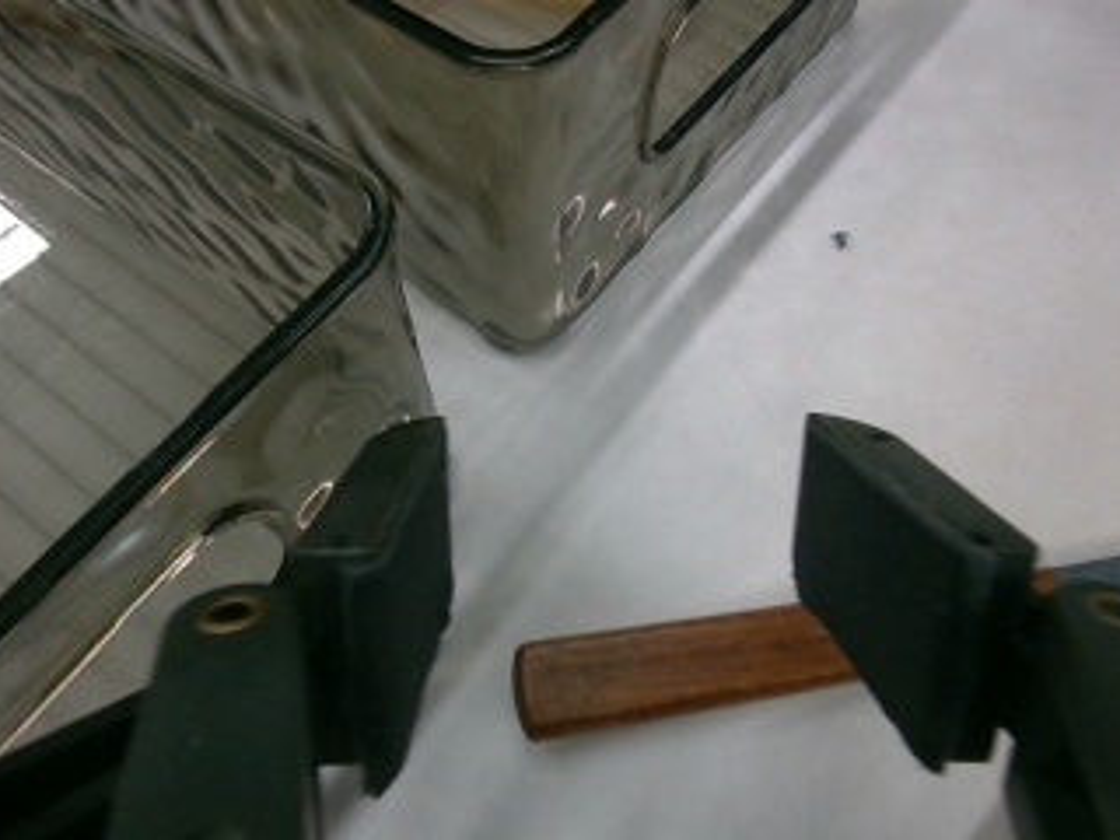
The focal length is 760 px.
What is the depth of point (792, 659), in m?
0.129
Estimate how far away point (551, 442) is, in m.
0.157
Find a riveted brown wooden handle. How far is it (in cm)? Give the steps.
Position in the image: (617, 677)
Edges: (675, 626), (689, 712)
Size in pixels = sqrt((689 - 675)**2 + (712 - 626)**2) = 87 px
True size ~ 1.4 cm
Depth = focal length * true size / size in pixels = 760 * 1.4 / 87 = 12.2 cm
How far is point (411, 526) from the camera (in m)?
0.075
